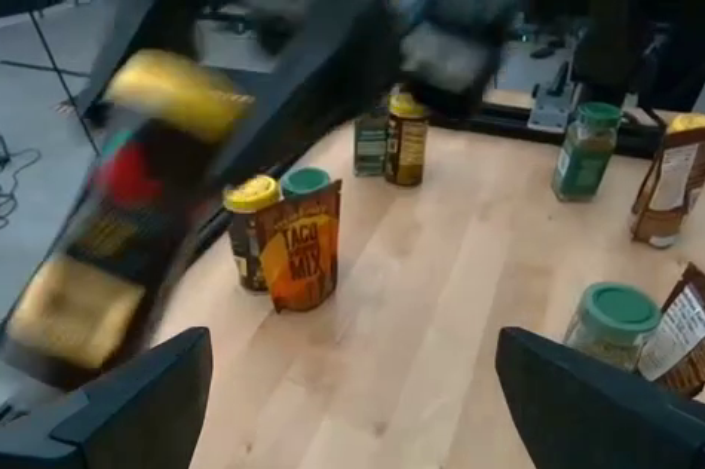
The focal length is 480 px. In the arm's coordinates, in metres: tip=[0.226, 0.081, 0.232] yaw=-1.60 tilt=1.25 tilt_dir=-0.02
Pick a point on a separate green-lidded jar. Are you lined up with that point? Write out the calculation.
Separate green-lidded jar: at (616, 319)
Going straight down, the gripper lands: below the image
Error right in the image: about 0.172 m
Error up in the image: about 0.137 m
Image right, in the arm's axes = (cos(yaw), sin(yaw)) = (cos(-1.60), sin(-1.60)) = (-0.029, -1.000)
Image up, in the arm's axes = (-sin(yaw), cos(yaw)) = (1.000, -0.029)
Move = error right * image right + error up * image up = 0.172 * (-0.029, -1.000) + 0.137 * (1.000, -0.029) = (0.132, -0.176) m
Goal = tip + move = (0.226, 0.081) + (0.132, -0.176) = (0.358, -0.095) m
Length of the move = sqrt(0.132^2 + (-0.176)^2) = 0.220 m
Lined up (within 0.02 m)? 0.220 >= 0.02, so no
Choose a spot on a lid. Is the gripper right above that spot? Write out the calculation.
Lid: at (309, 178)
Going straight down, the gripper lands: below the image
Error right in the image: about -0.016 m
Error up in the image: about 0.319 m
Image right, in the arm's axes = (cos(yaw), sin(yaw)) = (cos(-1.60), sin(-1.60)) = (-0.029, -1.000)
Image up, in the arm's axes = (-sin(yaw), cos(yaw)) = (1.000, -0.029)
Move = error right * image right + error up * image up = -0.016 * (-0.029, -1.000) + 0.319 * (1.000, -0.029) = (0.319, 0.007) m
Goal = tip + move = (0.226, 0.081) + (0.319, 0.007) = (0.545, 0.088) m
Length of the move = sqrt(0.319^2 + 0.007^2) = 0.319 m
Lined up (within 0.02 m)? 0.319 >= 0.02, so no
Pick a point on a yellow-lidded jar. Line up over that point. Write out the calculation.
Yellow-lidded jar: at (250, 198)
Going straight down, the gripper lands: below the image
Error right in the image: about -0.066 m
Error up in the image: about 0.285 m
Image right, in the arm's axes = (cos(yaw), sin(yaw)) = (cos(-1.60), sin(-1.60)) = (-0.029, -1.000)
Image up, in the arm's axes = (-sin(yaw), cos(yaw)) = (1.000, -0.029)
Move = error right * image right + error up * image up = -0.066 * (-0.029, -1.000) + 0.285 * (1.000, -0.029) = (0.287, 0.058) m
Goal = tip + move = (0.226, 0.081) + (0.287, 0.058) = (0.513, 0.139) m
Length of the move = sqrt(0.287^2 + 0.058^2) = 0.293 m
Already lined up (within 0.02 m)? 0.293 >= 0.02, so no
